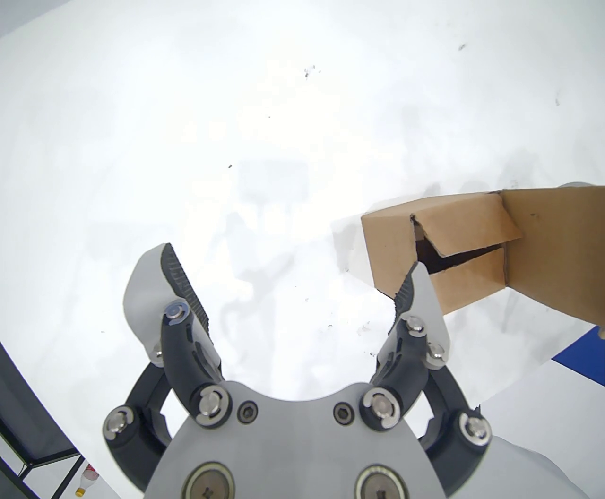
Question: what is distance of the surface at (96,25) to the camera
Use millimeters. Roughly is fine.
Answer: 171

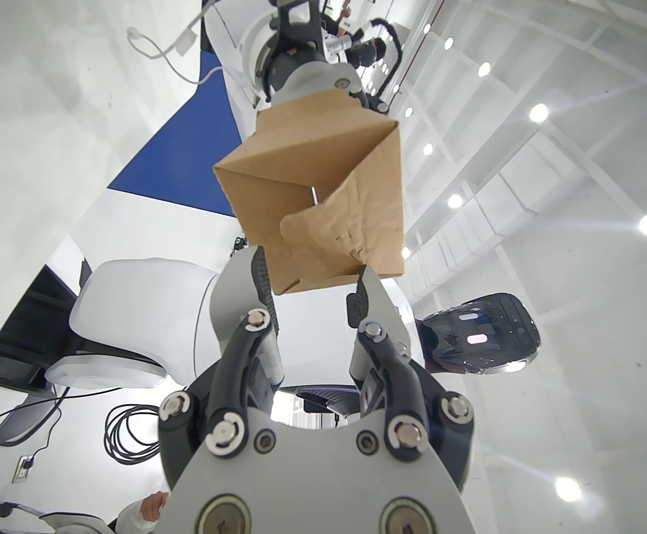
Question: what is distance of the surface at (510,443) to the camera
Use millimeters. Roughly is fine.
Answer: 3246

